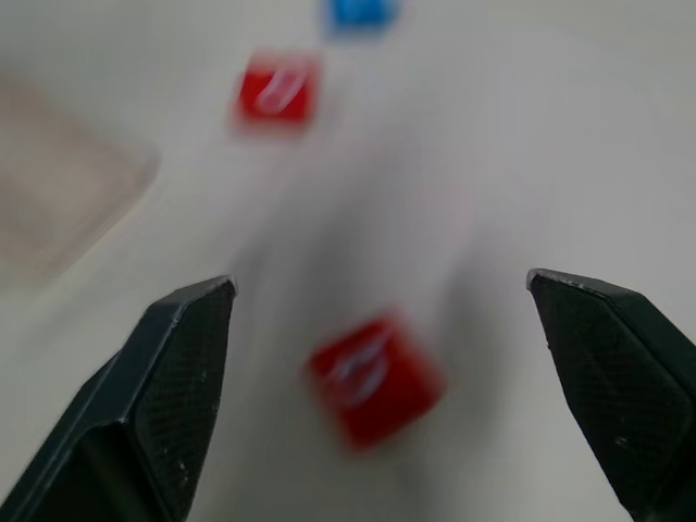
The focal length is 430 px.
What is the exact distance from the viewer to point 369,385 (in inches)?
4.32

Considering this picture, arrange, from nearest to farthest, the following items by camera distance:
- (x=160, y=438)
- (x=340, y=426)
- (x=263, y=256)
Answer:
(x=160, y=438), (x=340, y=426), (x=263, y=256)

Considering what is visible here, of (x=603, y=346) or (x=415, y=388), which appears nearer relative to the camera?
(x=603, y=346)

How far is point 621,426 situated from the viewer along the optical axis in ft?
0.228

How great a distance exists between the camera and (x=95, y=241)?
14.0 cm

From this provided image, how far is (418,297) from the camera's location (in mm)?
128

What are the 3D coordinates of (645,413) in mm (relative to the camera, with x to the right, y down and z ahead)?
(46, 23, 64)

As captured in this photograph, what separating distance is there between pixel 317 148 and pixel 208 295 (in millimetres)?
90

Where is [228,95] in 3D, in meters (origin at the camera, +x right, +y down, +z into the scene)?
(-0.044, -0.064, 0.166)

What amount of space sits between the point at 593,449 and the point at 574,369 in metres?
0.015

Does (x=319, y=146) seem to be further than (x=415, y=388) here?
Yes

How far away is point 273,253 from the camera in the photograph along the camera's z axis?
136 mm

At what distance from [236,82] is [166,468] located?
14.7 cm

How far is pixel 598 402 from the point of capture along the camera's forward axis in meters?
0.075

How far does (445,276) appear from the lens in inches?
5.15

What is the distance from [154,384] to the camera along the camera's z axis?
61 millimetres

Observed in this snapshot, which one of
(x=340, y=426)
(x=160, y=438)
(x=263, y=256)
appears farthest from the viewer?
(x=263, y=256)

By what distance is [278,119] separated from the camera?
0.532 feet

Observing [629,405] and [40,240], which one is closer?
[629,405]

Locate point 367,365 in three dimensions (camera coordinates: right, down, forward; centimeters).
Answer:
(0.6, 2.8, 11.2)

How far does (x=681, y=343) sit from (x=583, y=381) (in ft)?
0.069
